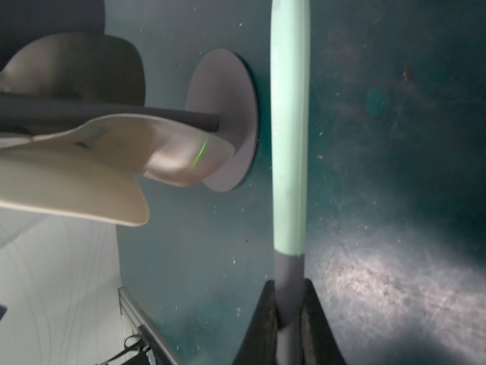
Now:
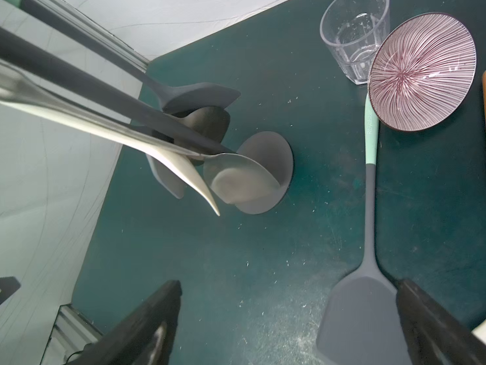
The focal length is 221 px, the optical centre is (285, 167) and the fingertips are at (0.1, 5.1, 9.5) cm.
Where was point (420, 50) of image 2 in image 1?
out of view
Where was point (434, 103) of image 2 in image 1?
out of view
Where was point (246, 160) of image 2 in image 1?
[145, 120]
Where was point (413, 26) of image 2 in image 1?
out of view
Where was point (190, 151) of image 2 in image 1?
out of view
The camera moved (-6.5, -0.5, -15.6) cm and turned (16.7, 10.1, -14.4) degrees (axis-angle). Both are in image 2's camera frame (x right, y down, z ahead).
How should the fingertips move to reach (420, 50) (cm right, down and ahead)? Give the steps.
Match in image 1: out of view, so can't triangulate
Estimated depth ~ 23.9 cm
Right of the camera ~ 14.5 cm
Down from the camera ~ -11.7 cm
Offset = (right, down, depth) - fingertips = (14.5, -11.7, 23.9) - (0.1, 5.1, 9.5) = (14.4, -16.8, 14.4) cm
Would closing now pinch that exact spot? no
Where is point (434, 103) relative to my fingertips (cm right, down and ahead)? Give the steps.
Match in image 1: out of view, so can't triangulate
Estimated depth ~ 25.4 cm
Right of the camera ~ 17.1 cm
Down from the camera ~ -6.8 cm
Offset = (right, down, depth) - fingertips = (17.1, -6.8, 25.4) - (0.1, 5.1, 9.5) = (17.0, -11.9, 15.9) cm
Would closing now pinch that exact spot? no
